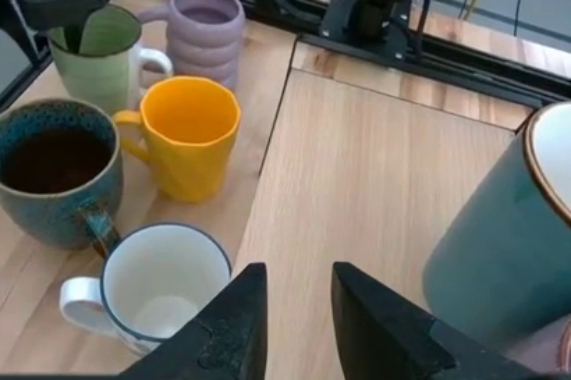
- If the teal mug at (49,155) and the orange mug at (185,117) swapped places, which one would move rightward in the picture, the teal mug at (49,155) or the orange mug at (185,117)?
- The teal mug.
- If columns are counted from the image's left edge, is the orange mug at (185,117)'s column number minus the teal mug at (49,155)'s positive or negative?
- Positive.
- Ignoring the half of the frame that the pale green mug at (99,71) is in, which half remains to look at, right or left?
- Right.
